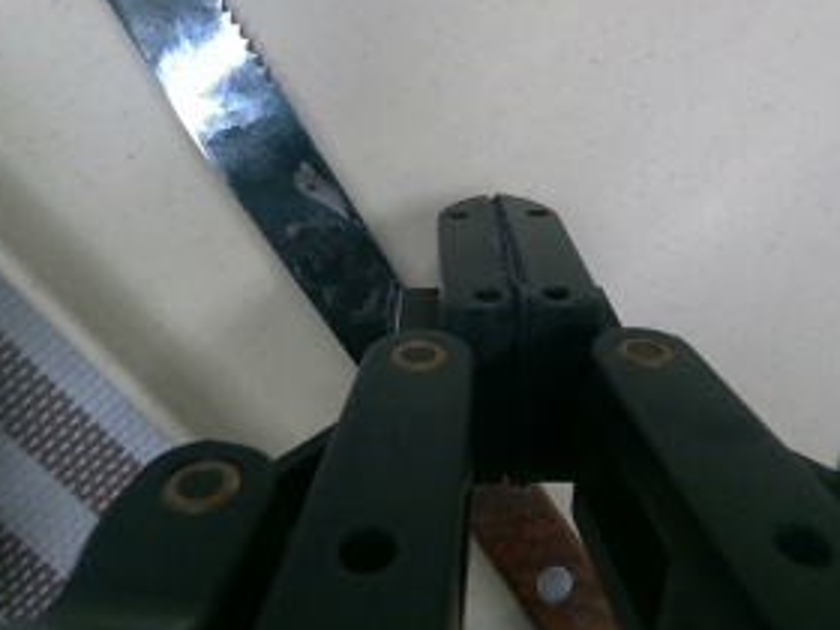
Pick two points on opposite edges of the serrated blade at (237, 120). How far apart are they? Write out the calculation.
Real size ~ 1.5 cm
Edges: (200, 145), (281, 93)
Apparent size = sqrt((281 - 200)**2 + (145 - 93)**2) = 96 px
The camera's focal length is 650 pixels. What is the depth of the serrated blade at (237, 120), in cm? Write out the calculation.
Depth = focal length * real size / apparent size = 650 * 1.5 / 96 = 10.2 cm
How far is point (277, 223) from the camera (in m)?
0.106
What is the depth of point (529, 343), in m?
0.078
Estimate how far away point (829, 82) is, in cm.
11.6
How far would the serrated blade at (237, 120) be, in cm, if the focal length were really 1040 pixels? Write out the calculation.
Depth = focal length * real size / apparent size = 1040 * 1.5 / 96 = 16.2 cm
